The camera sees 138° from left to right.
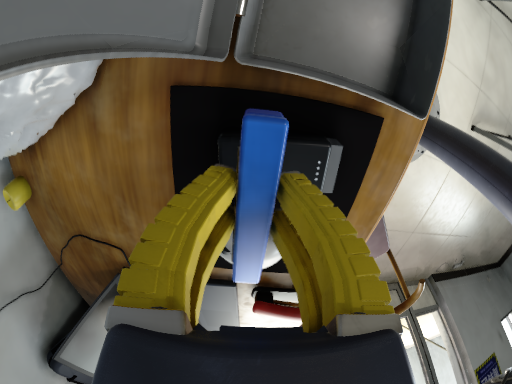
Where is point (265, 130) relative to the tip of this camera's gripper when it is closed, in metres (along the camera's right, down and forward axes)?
(0.006, -0.036, -0.043)

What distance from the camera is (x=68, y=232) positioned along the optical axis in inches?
11.75

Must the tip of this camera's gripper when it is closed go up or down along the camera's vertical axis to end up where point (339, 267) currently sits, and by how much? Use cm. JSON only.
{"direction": "down", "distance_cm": 2.4}

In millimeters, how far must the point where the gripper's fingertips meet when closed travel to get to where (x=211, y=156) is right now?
93

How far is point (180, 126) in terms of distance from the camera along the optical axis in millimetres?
198

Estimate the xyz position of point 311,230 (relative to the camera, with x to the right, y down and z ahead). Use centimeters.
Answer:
(2.5, 1.8, 9.4)

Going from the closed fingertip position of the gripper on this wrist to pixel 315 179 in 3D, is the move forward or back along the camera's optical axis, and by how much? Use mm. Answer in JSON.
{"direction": "forward", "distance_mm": 53}

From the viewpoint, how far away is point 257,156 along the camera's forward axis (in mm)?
111

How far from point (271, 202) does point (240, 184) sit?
0.022m

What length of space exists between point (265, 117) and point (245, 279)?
0.433ft

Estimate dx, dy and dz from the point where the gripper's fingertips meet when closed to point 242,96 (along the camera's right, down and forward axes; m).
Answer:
(-0.011, -0.093, 0.036)

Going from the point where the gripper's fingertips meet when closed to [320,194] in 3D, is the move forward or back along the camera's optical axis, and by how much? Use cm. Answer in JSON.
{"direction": "back", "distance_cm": 2.8}

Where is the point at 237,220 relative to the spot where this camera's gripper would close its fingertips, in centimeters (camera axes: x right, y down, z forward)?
(-1.1, 1.3, -1.1)

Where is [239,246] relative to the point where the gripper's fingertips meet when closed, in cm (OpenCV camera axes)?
(-1.1, 3.4, 0.1)

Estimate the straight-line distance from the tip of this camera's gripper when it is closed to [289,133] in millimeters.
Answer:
84

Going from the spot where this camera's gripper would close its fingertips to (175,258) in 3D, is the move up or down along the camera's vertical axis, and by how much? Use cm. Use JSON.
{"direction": "down", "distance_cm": 1.9}

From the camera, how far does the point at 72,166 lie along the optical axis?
22.2cm

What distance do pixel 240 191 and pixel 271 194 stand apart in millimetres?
18

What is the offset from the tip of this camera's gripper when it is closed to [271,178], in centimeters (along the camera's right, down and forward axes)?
(1.0, -1.3, -2.8)

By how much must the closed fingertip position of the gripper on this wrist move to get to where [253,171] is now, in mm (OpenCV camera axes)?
(0, -16, -30)
